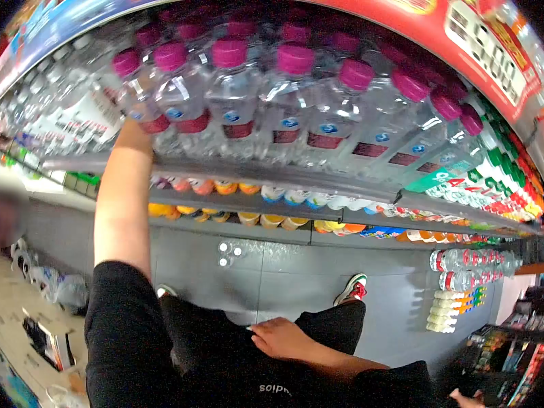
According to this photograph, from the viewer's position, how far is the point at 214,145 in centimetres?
28.8

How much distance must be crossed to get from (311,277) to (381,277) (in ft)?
1.660

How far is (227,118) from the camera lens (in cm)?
21.0

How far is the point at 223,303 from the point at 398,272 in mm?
1128

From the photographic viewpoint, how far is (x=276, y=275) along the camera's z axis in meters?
1.069

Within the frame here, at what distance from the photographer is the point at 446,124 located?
0.161m

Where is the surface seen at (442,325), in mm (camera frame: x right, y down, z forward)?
(1183, 823, 884)

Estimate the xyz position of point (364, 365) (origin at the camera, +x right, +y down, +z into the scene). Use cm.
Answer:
(18.6, 31.8, 29.3)

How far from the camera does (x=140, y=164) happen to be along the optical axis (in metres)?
0.252

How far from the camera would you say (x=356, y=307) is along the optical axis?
63.8cm

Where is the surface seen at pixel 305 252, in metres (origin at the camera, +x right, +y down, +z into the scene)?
(0.184, 0.268, 1.116)

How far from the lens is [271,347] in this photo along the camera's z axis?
33.6cm

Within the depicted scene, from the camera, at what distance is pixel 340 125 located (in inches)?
8.02

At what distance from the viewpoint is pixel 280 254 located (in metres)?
1.097

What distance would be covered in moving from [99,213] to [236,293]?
0.947 metres
